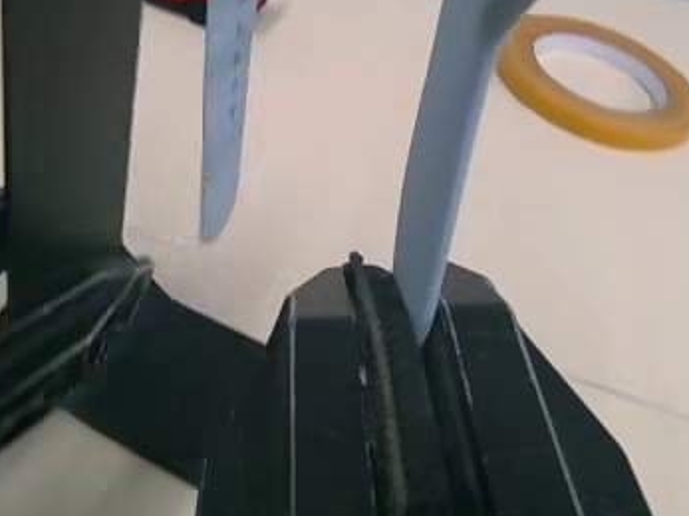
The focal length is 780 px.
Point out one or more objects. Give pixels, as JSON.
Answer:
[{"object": "stand", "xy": [74, 26]}, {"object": "strap", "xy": [451, 106]}]

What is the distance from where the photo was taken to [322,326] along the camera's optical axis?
7.2 centimetres

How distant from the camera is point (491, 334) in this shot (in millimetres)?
73

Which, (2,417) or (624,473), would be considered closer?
(624,473)

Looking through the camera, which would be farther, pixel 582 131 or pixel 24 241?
pixel 582 131

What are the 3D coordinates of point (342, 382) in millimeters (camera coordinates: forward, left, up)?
(67, 0, -10)

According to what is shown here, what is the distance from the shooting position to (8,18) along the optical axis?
137 millimetres

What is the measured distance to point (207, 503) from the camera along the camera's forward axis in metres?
0.064

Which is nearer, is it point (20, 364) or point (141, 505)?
point (20, 364)

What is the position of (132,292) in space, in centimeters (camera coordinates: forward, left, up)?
(20.4, 5.6, -0.9)

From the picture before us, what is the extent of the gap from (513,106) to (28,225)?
0.961 feet

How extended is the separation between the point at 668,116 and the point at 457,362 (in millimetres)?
394

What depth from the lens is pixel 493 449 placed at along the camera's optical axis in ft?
0.208

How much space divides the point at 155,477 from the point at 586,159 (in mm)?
263

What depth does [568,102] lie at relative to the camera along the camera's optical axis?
40.2cm

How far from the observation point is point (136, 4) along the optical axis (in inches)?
6.80

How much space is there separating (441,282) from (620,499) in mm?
23

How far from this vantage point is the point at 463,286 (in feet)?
0.256
